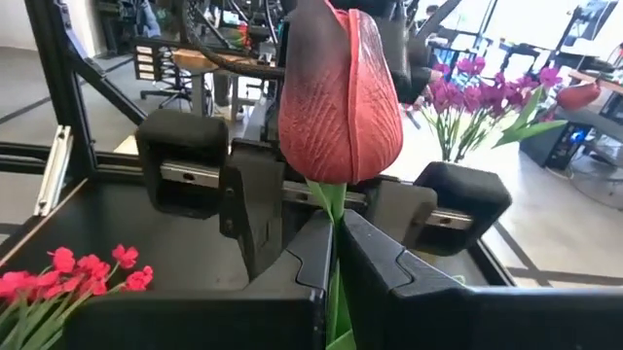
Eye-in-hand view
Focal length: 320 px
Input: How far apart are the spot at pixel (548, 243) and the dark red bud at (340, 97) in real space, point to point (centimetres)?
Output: 247.7 cm.
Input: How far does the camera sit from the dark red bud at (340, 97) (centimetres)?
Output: 9.9 cm.
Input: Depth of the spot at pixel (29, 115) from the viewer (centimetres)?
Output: 252.6 cm.
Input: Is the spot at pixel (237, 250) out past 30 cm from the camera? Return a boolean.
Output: True
